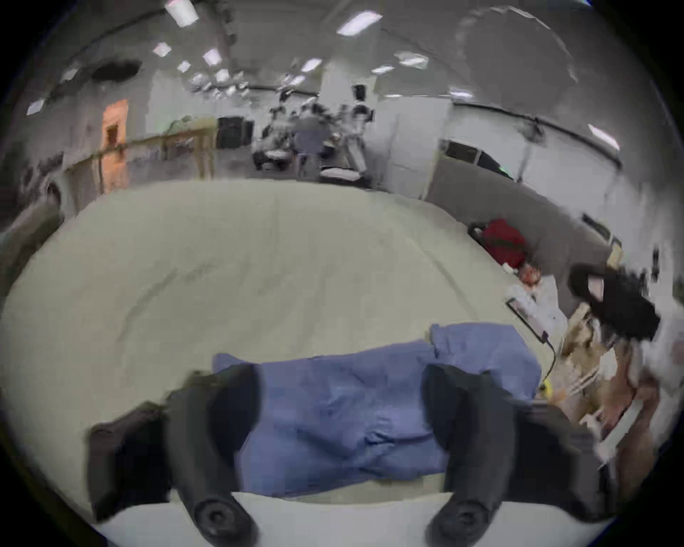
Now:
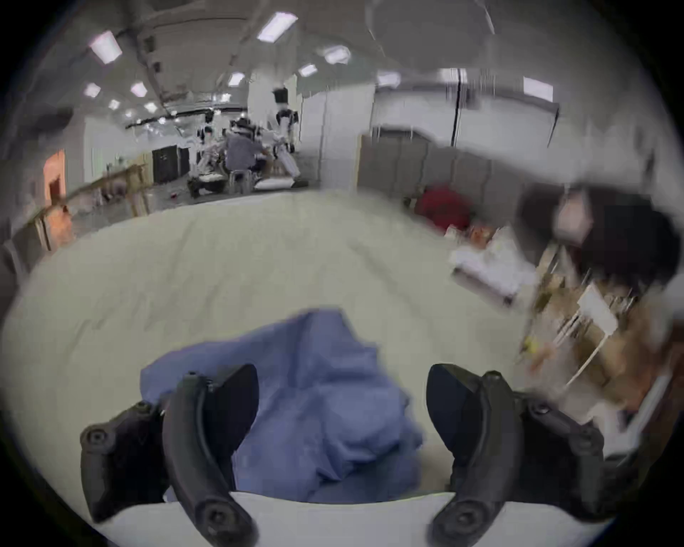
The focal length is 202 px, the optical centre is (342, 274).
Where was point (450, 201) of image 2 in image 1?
[511, 239]
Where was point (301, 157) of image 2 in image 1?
[370, 154]
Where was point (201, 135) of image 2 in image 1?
[273, 113]
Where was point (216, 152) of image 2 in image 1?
[285, 132]
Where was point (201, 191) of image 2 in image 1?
[264, 166]
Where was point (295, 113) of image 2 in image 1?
[371, 112]
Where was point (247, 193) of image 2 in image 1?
[312, 178]
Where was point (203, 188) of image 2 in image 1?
[266, 163]
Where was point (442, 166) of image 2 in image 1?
[509, 204]
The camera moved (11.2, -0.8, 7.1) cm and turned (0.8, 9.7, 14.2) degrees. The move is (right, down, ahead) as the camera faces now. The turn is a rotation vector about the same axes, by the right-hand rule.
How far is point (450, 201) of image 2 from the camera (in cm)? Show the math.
Match in image 1: (511, 239)
Lens distortion: too large to triangulate
Estimated depth ≈ 67.8 cm
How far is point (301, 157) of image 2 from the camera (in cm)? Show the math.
Match in image 1: (370, 154)
Lens distortion: too large to triangulate
Estimated depth ≈ 346.1 cm
